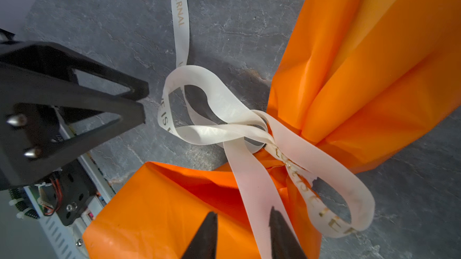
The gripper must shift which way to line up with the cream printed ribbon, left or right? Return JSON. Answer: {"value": "right"}
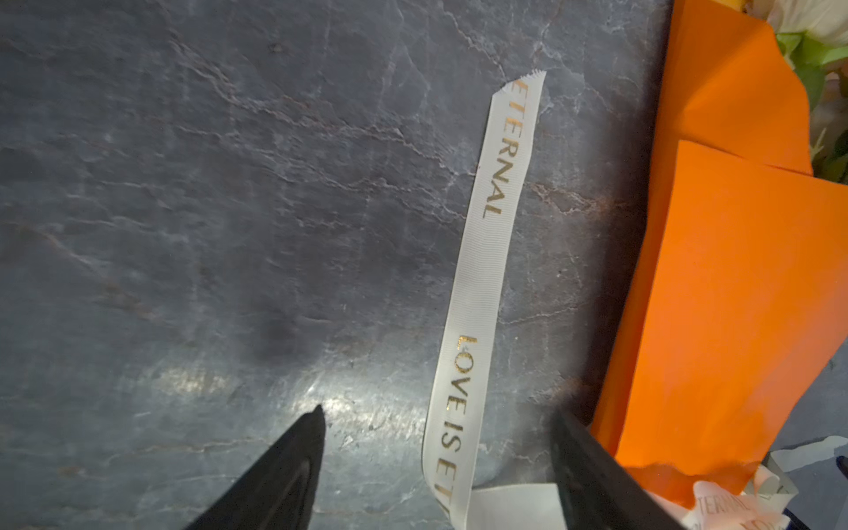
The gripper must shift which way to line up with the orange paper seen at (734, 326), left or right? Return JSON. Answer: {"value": "right"}
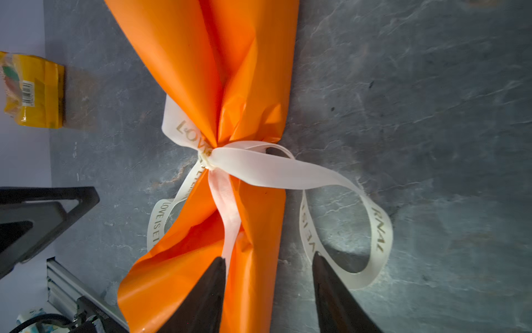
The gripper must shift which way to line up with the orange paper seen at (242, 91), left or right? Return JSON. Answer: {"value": "left"}
